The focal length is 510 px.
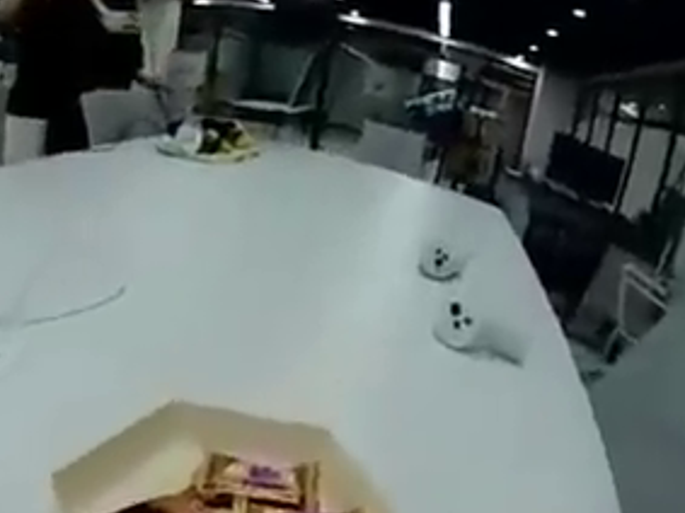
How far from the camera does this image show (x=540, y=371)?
63.0 centimetres

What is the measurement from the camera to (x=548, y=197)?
10.075ft

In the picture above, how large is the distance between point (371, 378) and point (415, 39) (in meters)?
5.413

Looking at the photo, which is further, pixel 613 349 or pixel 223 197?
pixel 613 349

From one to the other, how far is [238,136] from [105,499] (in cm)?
145.1

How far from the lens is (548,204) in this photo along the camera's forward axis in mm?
2899

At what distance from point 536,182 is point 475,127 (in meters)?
2.083

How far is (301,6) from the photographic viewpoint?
6.542ft

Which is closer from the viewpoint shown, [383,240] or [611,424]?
[611,424]

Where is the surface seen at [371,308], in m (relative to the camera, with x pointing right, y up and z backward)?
(0.038, -0.065, -0.658)

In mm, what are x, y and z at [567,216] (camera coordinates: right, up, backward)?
(1342, 285, -2824)

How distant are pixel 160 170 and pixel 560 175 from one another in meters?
3.146

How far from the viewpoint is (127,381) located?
38.8 cm

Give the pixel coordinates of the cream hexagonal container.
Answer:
[117,453]

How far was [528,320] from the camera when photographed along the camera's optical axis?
79.2 cm

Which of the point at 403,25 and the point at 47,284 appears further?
the point at 403,25

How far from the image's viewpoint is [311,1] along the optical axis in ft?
6.250

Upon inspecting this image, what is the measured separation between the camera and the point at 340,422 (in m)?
0.418
